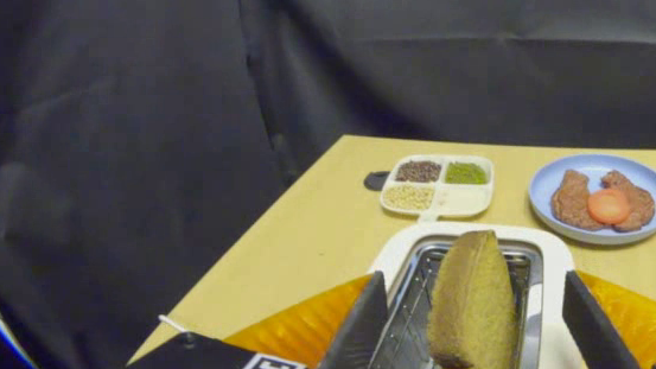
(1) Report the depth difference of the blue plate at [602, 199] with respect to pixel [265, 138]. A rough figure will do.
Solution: Depth difference is -53cm.
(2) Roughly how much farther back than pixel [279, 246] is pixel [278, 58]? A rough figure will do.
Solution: 32cm, approximately.
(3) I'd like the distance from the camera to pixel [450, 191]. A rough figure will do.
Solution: It's 54cm away.
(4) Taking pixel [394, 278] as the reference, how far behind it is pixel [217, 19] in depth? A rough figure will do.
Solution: It's 51cm deeper.
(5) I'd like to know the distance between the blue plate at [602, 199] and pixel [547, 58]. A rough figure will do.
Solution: Somewhere around 38cm.
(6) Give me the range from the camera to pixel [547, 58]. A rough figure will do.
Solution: Looks like 61cm.
